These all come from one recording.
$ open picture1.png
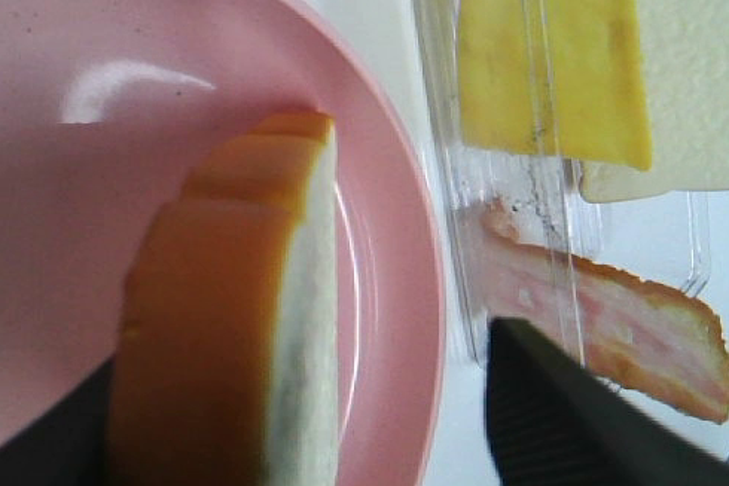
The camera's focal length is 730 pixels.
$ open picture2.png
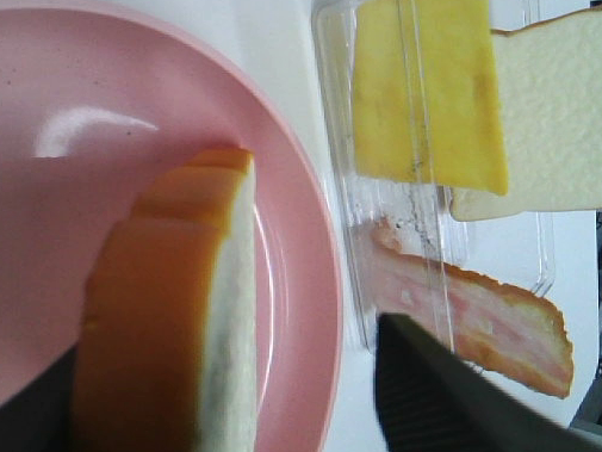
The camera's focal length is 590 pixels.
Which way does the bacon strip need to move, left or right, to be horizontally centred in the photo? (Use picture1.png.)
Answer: left
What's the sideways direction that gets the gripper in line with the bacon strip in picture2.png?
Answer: right
